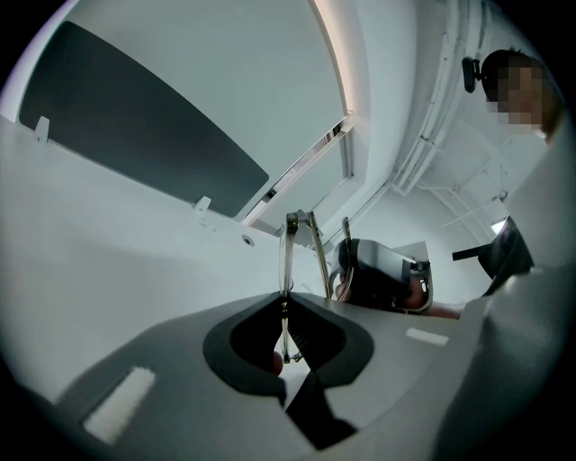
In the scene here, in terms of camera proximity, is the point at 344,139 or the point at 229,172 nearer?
the point at 229,172

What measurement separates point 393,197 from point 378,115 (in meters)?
2.442

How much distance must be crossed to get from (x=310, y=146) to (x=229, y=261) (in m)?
0.878

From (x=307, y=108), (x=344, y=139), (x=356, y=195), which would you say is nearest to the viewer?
(x=307, y=108)

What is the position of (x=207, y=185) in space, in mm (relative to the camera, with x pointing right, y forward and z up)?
(-267, 401, 147)

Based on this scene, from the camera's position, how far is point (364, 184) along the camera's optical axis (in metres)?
1.713

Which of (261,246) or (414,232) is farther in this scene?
(414,232)

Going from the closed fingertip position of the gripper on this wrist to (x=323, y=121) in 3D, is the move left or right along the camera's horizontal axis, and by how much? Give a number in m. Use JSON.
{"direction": "right", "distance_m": 0.225}

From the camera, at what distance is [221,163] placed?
14.93 inches

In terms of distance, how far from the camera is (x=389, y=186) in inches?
101.21

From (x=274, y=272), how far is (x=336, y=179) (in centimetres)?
140.5

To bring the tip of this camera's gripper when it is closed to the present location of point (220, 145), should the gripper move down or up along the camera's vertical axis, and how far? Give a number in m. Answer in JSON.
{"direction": "up", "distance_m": 0.298}

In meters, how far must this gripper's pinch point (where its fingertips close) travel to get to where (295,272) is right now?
0.642

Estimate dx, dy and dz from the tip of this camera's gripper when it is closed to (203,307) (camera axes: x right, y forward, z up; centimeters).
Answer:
(-17.1, 10.8, -9.9)

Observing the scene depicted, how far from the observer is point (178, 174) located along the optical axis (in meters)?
0.319

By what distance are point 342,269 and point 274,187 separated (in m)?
1.103

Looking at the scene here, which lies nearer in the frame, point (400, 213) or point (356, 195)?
point (356, 195)

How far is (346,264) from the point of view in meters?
0.102

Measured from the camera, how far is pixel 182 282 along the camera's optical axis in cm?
21.9

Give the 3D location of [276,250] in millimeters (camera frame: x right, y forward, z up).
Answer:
(-63, 757, -122)

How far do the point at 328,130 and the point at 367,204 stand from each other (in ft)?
7.868

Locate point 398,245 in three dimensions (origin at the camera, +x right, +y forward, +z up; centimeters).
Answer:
(228.5, 235.7, -33.7)

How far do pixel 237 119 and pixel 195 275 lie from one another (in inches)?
24.17

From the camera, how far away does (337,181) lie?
1598mm

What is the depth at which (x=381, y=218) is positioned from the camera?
8.526ft

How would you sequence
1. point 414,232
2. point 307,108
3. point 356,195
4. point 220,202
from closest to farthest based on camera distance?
point 220,202
point 307,108
point 356,195
point 414,232

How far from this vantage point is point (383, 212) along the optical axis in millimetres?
2596
